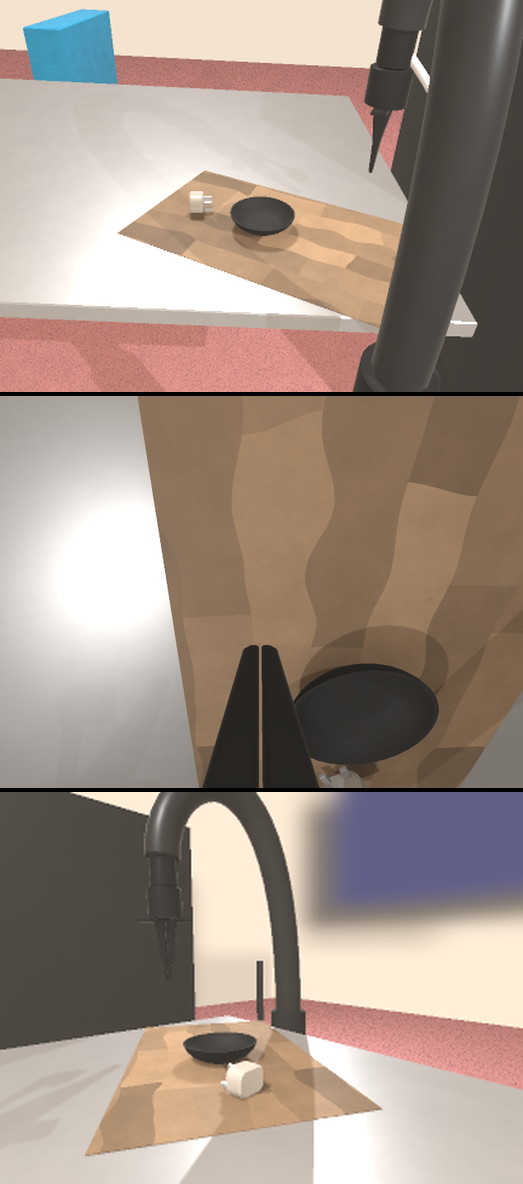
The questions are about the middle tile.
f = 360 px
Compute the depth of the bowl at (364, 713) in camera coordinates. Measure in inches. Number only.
11.9
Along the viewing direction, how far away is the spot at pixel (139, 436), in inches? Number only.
7.0
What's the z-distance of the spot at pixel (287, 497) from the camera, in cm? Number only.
19.8
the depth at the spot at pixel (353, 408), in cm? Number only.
17.3
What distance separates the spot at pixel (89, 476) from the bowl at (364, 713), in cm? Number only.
26.8
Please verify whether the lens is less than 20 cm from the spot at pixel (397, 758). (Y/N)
N.
